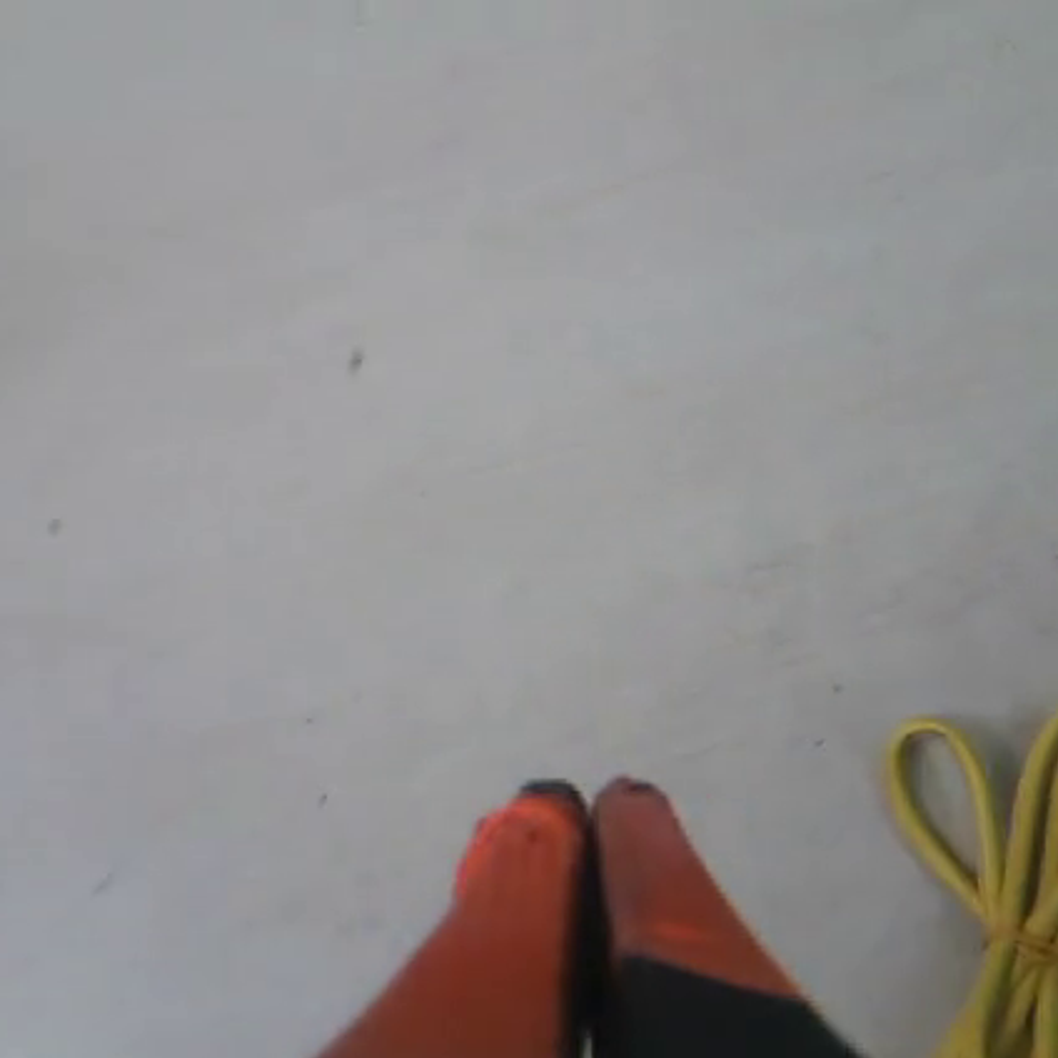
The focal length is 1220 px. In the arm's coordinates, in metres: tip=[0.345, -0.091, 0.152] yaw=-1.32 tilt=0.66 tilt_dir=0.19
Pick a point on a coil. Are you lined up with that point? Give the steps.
Coil: pixel (1041, 862)
Going straight down, the gripper lands at: (552, 902)
Gap right in the image ≈ 0.107 m
Gap up in the image ≈ 0.010 m
Image right, in the arm's axes = (cos(yaw), sin(yaw)) = (cos(-1.32), sin(-1.32)) = (0.248, -0.969)
Image up, in the arm's axes = (-sin(yaw), cos(yaw)) = (0.969, 0.248)
Move = gap right · image right + gap up · image up = 0.107 · (0.248, -0.969) + 0.010 · (0.969, 0.248) = (0.036, -0.101) m
New position = tip + move = (0.345, -0.091) + (0.036, -0.101) = (0.381, -0.192) m
Length of the move = √(0.036² + (-0.101)²) = 0.107 m
Lined up (within 0.02 m)? 0.107 ≥ 0.02, so no
